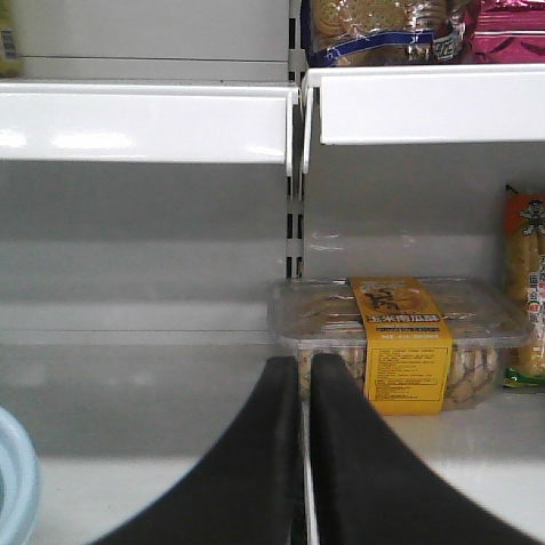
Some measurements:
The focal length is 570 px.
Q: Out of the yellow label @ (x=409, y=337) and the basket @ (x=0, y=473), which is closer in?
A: the basket
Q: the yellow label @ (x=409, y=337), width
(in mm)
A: approx. 72 millimetres
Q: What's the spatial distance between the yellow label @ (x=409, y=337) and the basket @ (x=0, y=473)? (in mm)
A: approx. 323 millimetres
